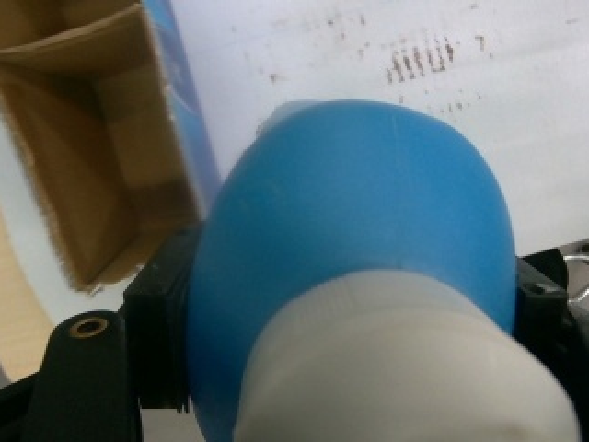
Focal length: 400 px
**At what distance from the camera does the point at (575, 196) appear? A rough figure will do.**
The camera is 456mm from the point at (575, 196).

**Give an estimate of the distance between the point at (269, 37) and the point at (230, 140). A rough figure will do.**
approx 107mm

**how far between the point at (159, 310) and the point at (575, 196)
A rough figure will do.**
Around 515mm, point to point.

**Please tell me whether the point at (92, 185) or the point at (230, 140) is farther from the camera.**
My answer is the point at (230, 140).

**Find the distance between the point at (32, 37) and the camera. A rough figure will do.**
It's 288mm away.

**With the point at (159, 310) as zero, what's the depth of the point at (269, 37)? A rough figure will do.**
About 316mm further away.

**Say how far the point at (92, 185) is from the point at (372, 58). A rough figure will do.**
Somewhere around 290mm.

**does the point at (372, 58) exceed 200mm in distance from the camera**
yes

